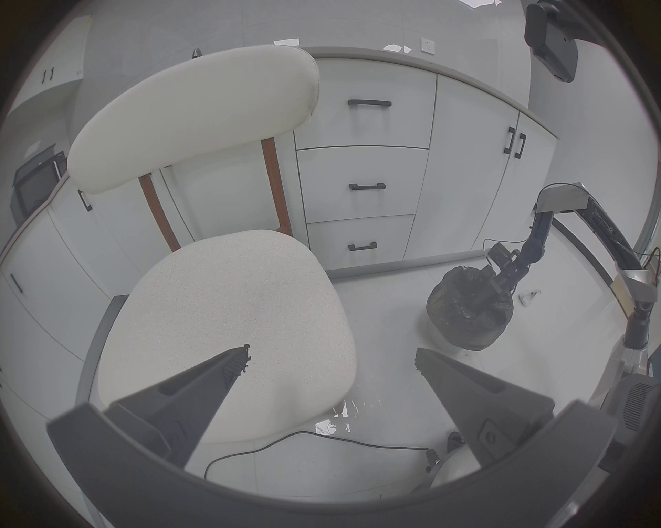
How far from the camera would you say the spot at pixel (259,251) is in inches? From where the picture was taken, the spot at pixel (259,251) is about 12.5 inches away.
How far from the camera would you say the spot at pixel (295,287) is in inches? From where the picture was taken, the spot at pixel (295,287) is about 9.9 inches away.
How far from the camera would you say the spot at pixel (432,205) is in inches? From where the picture was taken, the spot at pixel (432,205) is about 22.0 inches away.
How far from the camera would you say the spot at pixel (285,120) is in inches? From where the picture was taken, the spot at pixel (285,120) is about 9.1 inches away.
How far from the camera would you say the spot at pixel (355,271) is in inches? From where the picture was taken, the spot at pixel (355,271) is about 31.9 inches away.
